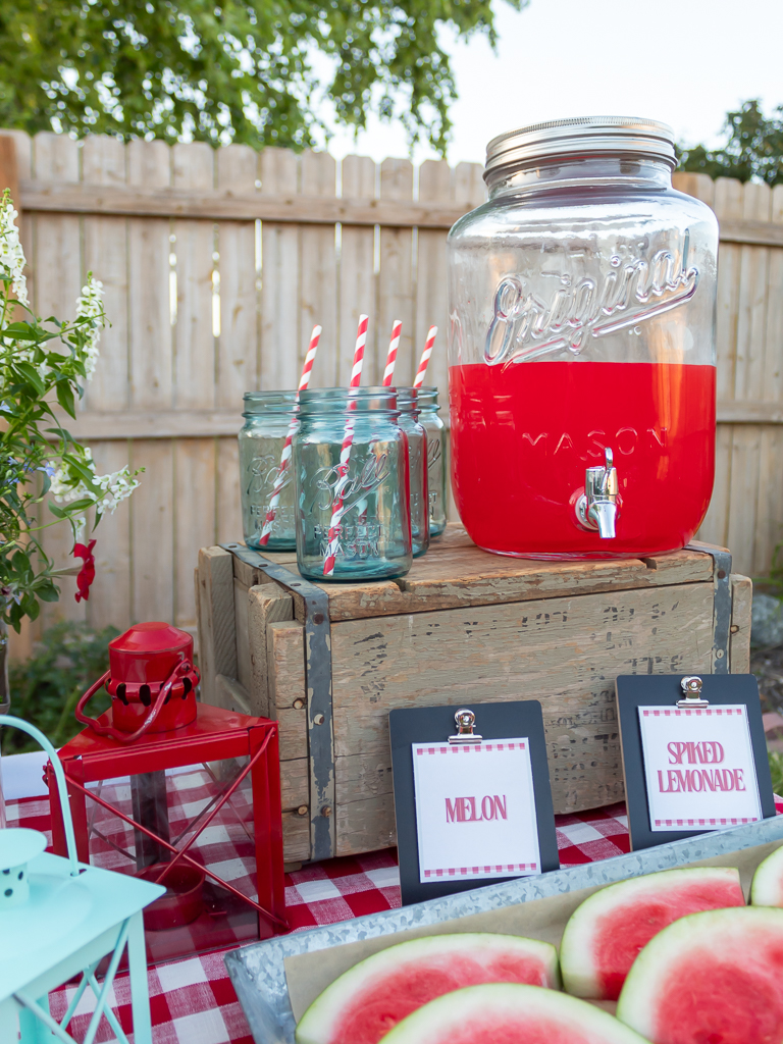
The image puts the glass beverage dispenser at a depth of 1001 millimetres.
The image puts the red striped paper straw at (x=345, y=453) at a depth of 910 millimetres.
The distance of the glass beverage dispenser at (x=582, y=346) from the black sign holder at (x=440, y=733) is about 348 millimetres.
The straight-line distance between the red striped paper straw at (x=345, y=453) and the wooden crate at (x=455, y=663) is 187 millimetres.
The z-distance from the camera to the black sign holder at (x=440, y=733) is 887 millimetres.
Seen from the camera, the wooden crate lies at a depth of 940 millimetres.
